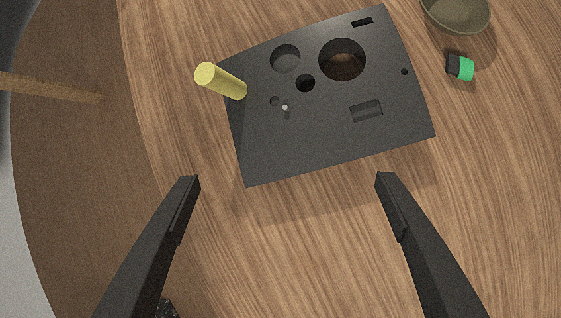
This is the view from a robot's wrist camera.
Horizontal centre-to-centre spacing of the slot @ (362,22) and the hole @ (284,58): 0.095 meters
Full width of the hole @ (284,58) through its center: 0.035 meters
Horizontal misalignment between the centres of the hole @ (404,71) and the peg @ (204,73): 0.181 meters
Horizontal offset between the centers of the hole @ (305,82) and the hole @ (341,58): 0.046 meters
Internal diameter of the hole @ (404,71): 0.007 meters
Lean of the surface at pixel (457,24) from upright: 90 deg
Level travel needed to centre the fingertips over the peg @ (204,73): 0.133 meters
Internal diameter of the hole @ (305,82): 0.021 meters
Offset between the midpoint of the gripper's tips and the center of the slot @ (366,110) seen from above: 0.065 meters
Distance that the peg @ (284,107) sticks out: 0.008 meters
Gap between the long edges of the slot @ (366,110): 0.017 meters
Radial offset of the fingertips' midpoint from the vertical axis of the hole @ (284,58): 0.126 meters
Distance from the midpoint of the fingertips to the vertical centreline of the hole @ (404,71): 0.123 meters
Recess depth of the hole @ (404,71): 0.006 meters
